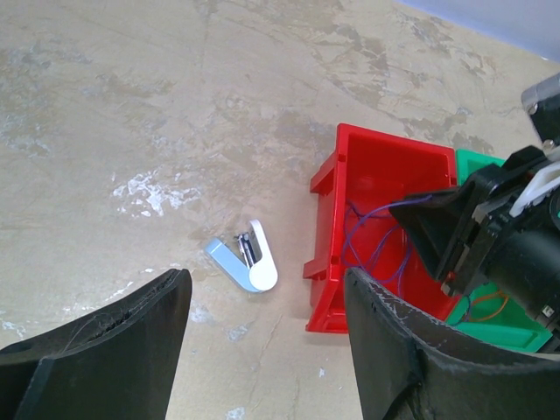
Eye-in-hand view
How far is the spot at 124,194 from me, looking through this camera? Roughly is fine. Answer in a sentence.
It's 350 mm away.
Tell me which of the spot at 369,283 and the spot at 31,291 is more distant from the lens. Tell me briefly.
the spot at 31,291
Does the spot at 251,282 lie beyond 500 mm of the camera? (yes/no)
no
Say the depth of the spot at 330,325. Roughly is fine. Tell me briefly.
Roughly 326 mm.
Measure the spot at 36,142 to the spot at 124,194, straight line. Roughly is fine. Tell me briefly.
Somewhere around 92 mm.
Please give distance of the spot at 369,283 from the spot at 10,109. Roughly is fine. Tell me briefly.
376 mm
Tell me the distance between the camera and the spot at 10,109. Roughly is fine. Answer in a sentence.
I'd say 347 mm.
